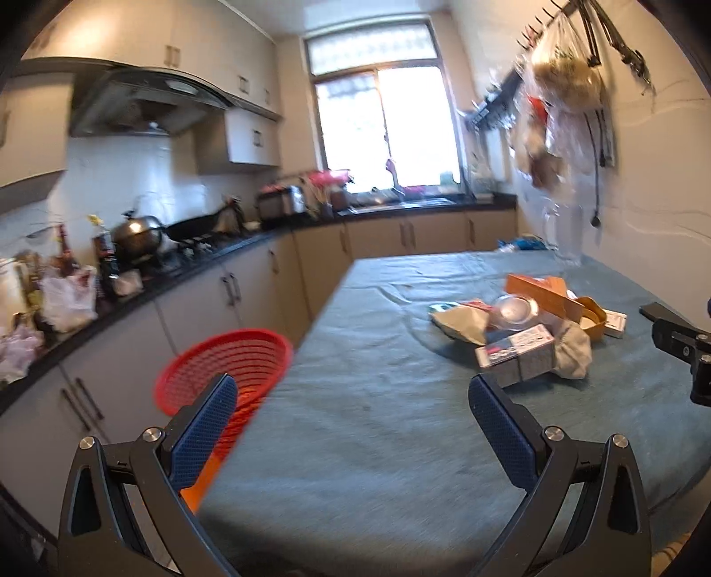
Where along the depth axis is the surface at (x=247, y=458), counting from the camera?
0.6 ft
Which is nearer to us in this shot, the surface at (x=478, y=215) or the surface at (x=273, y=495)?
the surface at (x=273, y=495)
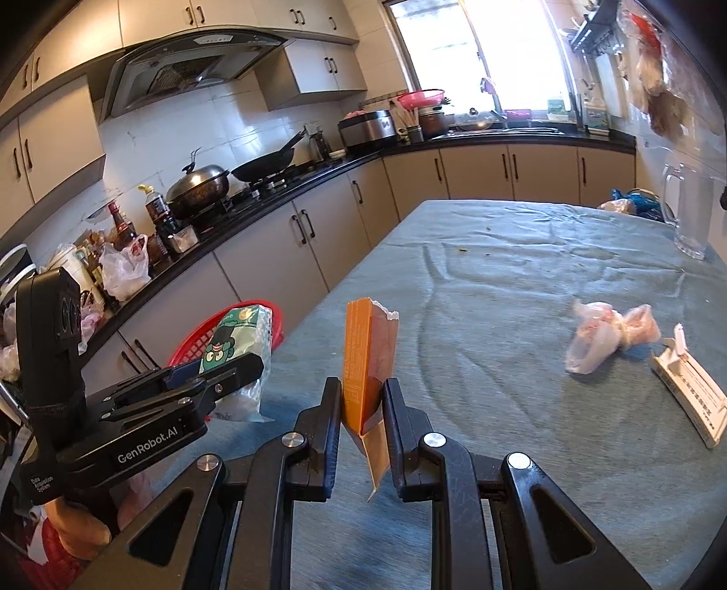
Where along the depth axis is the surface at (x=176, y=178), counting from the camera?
3.3 ft
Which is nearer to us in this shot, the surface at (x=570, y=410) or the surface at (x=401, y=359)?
the surface at (x=570, y=410)
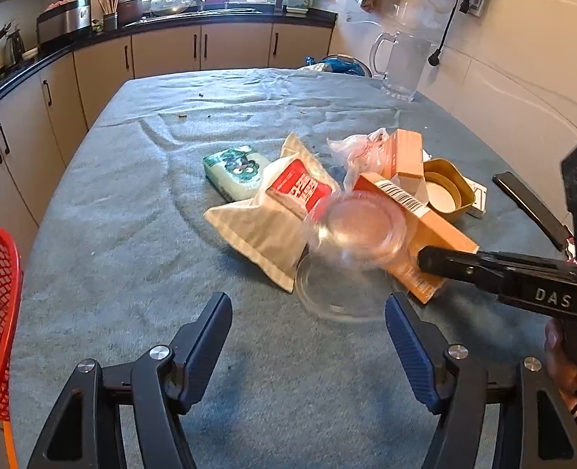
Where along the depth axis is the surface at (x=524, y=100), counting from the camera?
1.3 ft
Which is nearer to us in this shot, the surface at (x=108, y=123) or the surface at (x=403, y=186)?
the surface at (x=403, y=186)
